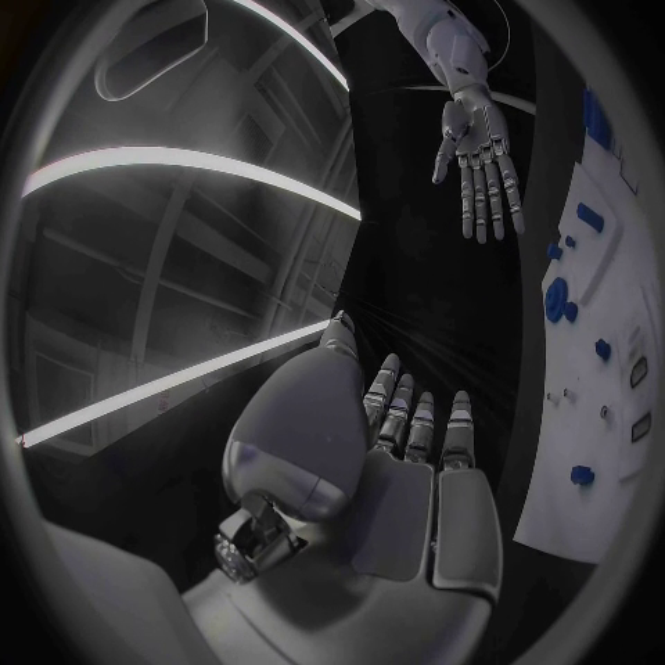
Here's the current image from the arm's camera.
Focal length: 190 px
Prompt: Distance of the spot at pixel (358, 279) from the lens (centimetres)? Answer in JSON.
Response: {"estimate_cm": 121}

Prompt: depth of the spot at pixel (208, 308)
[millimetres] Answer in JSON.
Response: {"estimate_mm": 1918}

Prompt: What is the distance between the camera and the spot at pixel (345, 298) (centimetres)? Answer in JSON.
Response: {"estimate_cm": 127}

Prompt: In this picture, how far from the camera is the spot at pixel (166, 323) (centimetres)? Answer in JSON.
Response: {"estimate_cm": 157}

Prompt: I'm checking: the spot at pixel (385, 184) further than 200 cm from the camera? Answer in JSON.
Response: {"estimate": false}

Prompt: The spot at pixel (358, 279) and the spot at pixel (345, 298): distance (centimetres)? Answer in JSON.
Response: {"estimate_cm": 14}

